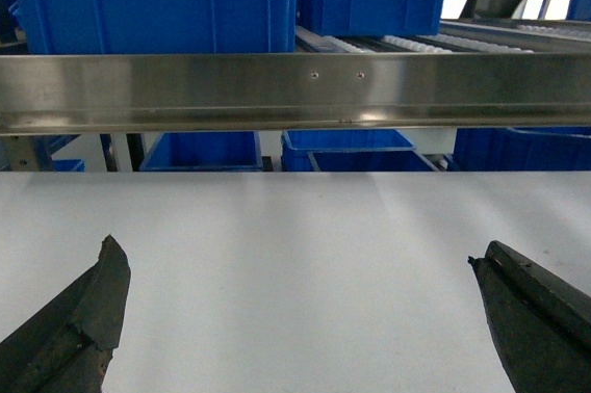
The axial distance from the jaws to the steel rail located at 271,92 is 43cm.
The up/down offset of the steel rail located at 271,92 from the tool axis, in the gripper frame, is 12cm down.
